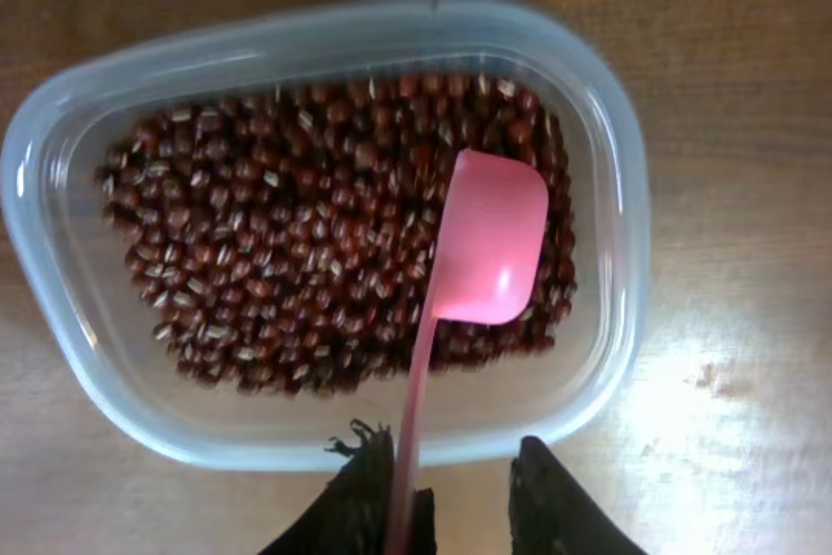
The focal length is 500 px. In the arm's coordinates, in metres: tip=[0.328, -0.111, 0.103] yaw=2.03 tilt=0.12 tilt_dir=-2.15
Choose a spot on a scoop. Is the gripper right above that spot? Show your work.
Scoop: at (489, 239)
Going straight down, the gripper lands at: (473, 315)
Offset right in the image ≈ 0.005 m
Offset up in the image ≈ 0.030 m
Image right, in the arm's axes = (cos(yaw), sin(yaw)) = (cos(2.03), sin(2.03)) = (-0.443, 0.896)
Image up, in the arm's axes = (-sin(yaw), cos(yaw)) = (-0.896, -0.443)
Move = offset right · image right + offset up · image up = 0.005 · (-0.443, 0.896) + 0.030 · (-0.896, -0.443) = (-0.029, -0.009) m
Goal = tip + move = (0.328, -0.111) + (-0.029, -0.009) = (0.299, -0.120) m
Distance to move = √((-0.029)² + (-0.009)²) = 0.030 m
Lined up (within 0.02 m)? 0.030 ≥ 0.02, so no
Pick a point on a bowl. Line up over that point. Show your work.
Bowl: at (536, 395)
Going straight down, the gripper lands at: (473, 315)
Offset right in the image ≈ 0.027 m
Offset up in the image ≈ -0.056 m
Image right, in the arm's axes = (cos(yaw), sin(yaw)) = (cos(2.03), sin(2.03)) = (-0.443, 0.896)
Image up, in the arm's axes = (-sin(yaw), cos(yaw)) = (-0.896, -0.443)
Move = offset right · image right + offset up · image up = 0.027 · (-0.443, 0.896) + (-0.056) · (-0.896, -0.443) = (0.038, 0.049) m
Goal = tip + move = (0.328, -0.111) + (0.038, 0.049) = (0.366, -0.062) m
Distance to move = √(0.038² + 0.049²) = 0.062 m
Lined up to begin with (within 0.02 m)? 0.062 ≥ 0.02, so no
